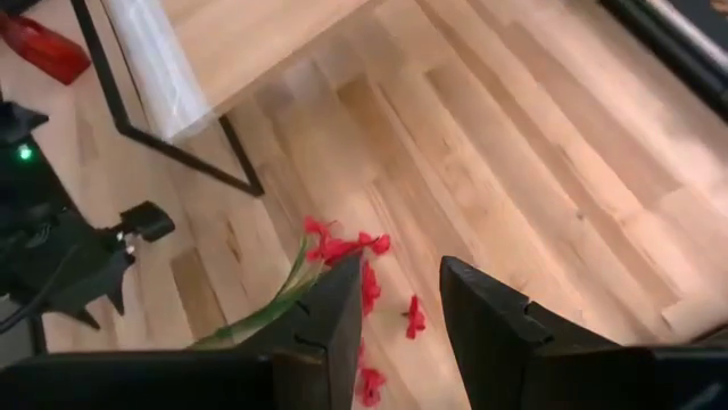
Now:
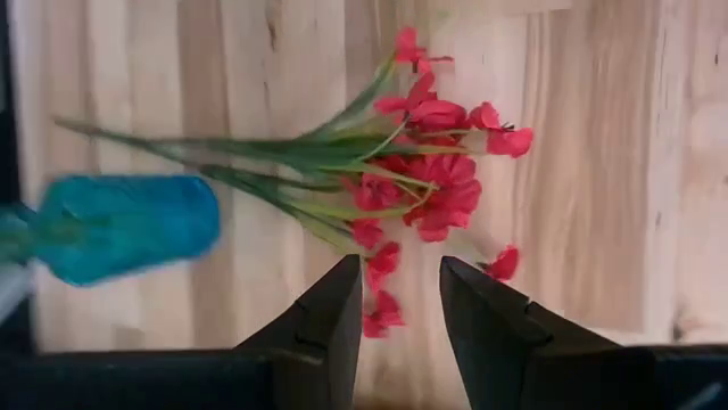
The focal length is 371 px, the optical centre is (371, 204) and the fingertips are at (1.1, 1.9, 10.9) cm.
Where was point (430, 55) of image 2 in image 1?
[326, 223]
